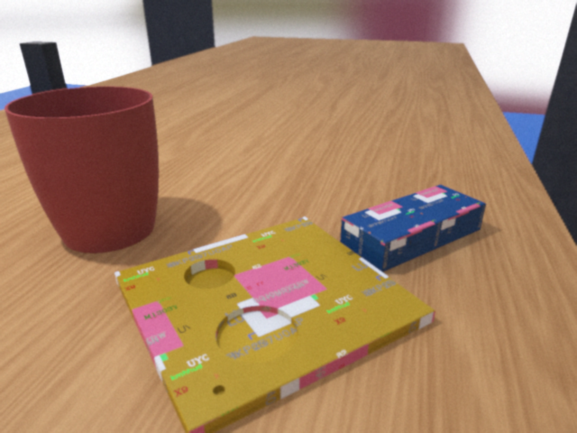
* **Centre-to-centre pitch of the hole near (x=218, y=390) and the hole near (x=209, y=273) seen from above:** 96 mm
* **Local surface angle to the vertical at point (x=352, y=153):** 90 deg
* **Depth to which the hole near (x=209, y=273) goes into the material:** 8 mm
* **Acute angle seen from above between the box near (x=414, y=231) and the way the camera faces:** 56 deg
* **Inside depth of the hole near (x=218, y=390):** 3 mm
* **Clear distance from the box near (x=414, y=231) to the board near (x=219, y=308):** 6 mm
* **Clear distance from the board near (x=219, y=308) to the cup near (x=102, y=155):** 38 mm
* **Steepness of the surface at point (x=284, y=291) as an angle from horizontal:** 0 deg
